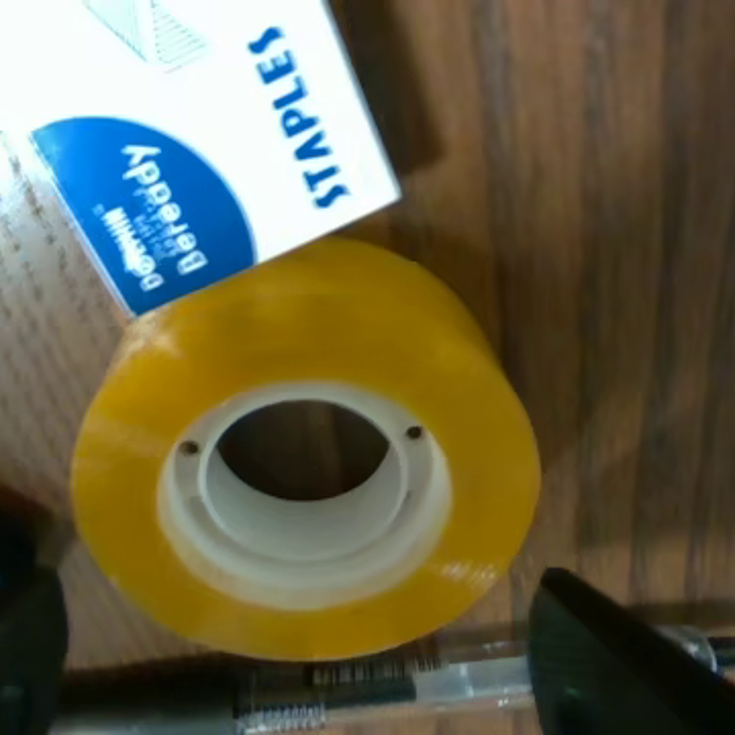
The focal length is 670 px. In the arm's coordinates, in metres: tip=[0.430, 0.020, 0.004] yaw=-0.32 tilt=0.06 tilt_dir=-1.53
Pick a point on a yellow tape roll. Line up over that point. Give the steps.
Yellow tape roll: pixel (315, 580)
Where the gripper would land: (283, 602)
Error right in the picture ≈ 0.004 m
Error up in the picture ≈ 0.006 m
Picture right, in the arm's axes = (cos(yaw), sin(yaw)) = (cos(-0.32), sin(-0.32)) = (0.949, -0.315)
Picture up, in the arm's axes = (-sin(yaw), cos(yaw)) = (0.315, 0.949)
Move = error right · picture right + error up · picture up = 0.004 · (0.949, -0.315) + 0.006 · (0.315, 0.949) = (0.006, 0.004) m
Goal = tip + move = (0.430, 0.020) + (0.006, 0.004) = (0.436, 0.024) m
Distance to move = √(0.006² + 0.004²) = 0.007 m
Lined up to begin with (within 0.02 m)? 0.007 < 0.02, so yes
